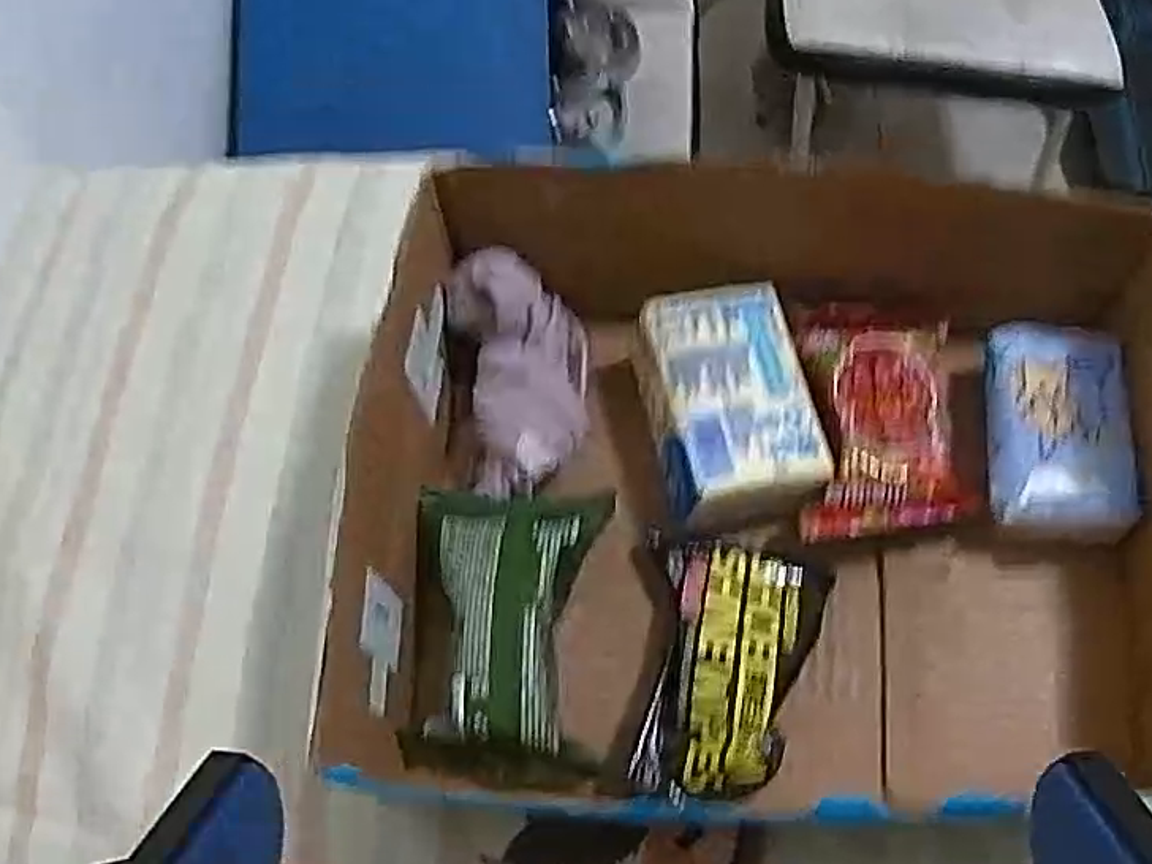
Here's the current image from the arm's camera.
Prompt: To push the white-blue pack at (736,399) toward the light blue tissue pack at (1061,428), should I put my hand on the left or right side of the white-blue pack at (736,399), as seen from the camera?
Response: Left.

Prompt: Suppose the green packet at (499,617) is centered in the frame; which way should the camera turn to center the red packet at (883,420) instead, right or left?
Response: Right.

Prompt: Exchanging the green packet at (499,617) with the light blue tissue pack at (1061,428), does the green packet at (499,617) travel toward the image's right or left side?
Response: Right.

